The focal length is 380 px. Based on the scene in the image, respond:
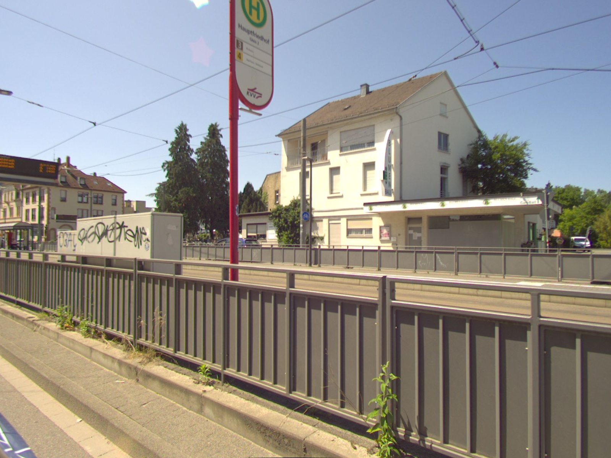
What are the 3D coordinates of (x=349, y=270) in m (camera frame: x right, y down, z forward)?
(1.69, 1.58, 14.86)

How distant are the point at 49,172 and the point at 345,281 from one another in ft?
30.0

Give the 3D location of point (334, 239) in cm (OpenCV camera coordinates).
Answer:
(223, 74, 2928)

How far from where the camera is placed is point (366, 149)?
27.5 m

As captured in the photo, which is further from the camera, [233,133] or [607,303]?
[607,303]

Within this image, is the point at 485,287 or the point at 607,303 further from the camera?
the point at 485,287

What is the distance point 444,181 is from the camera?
29900 millimetres

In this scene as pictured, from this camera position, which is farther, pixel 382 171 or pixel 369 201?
pixel 369 201

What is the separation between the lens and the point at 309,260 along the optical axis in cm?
1665

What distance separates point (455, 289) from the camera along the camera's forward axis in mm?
10160

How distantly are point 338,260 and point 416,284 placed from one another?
17.3 ft

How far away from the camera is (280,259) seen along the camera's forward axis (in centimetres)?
1776

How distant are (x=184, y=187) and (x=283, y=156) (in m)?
19.9

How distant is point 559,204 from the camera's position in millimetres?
24325

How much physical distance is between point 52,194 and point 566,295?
81793 millimetres

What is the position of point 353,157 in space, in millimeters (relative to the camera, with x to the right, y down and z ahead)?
(3496, -5135, 28216)

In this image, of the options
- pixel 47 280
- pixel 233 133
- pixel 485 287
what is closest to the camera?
pixel 233 133

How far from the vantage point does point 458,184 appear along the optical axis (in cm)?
3060

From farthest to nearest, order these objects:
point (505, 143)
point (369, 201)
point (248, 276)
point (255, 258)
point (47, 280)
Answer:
point (505, 143) → point (369, 201) → point (255, 258) → point (248, 276) → point (47, 280)

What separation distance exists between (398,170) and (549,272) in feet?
51.6

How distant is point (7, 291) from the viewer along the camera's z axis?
696cm

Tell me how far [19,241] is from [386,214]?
139 feet

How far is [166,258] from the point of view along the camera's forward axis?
3924mm
